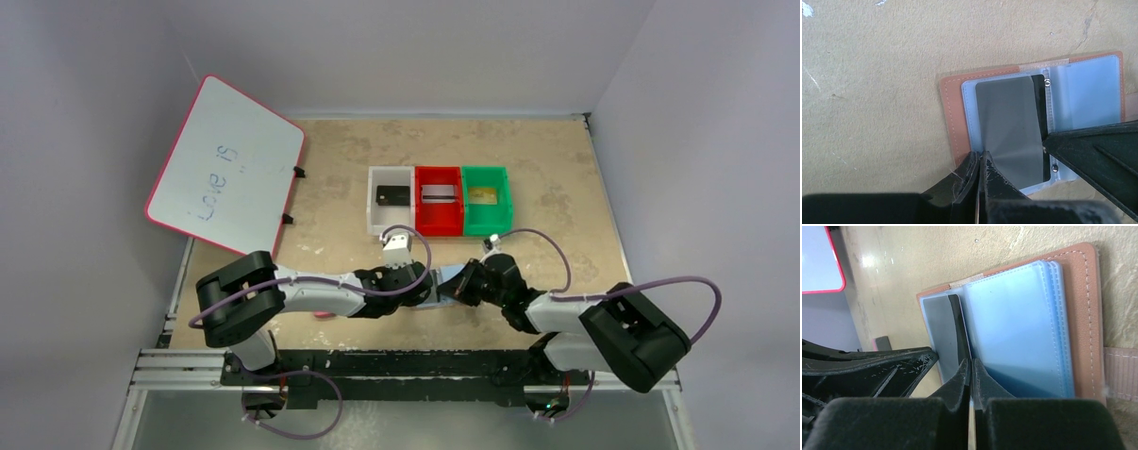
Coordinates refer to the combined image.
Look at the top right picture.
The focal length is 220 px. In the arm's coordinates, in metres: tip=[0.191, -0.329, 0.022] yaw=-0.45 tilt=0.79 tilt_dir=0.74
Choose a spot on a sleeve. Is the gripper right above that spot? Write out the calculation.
Sleeve: at (970, 112)
Spot straight below the gripper: (975, 152)
Gap right in the image ≈ -0.004 m
Gap up in the image ≈ 0.029 m
Image right, in the arm's axes = (cos(yaw), sin(yaw)) = (cos(-0.45), sin(-0.45)) = (0.900, -0.435)
Image up, in the arm's axes = (-sin(yaw), cos(yaw)) = (0.435, 0.900)
Move = gap right · image right + gap up · image up = -0.004 · (0.900, -0.435) + 0.029 · (0.435, 0.900) = (0.009, 0.028) m
Target = tip + move = (0.191, -0.329) + (0.009, 0.028) = (0.200, -0.301) m
Distance to move = √(0.009² + 0.028²) = 0.029 m
Lined up (within 0.02 m)? 0.029 ≥ 0.02, so no
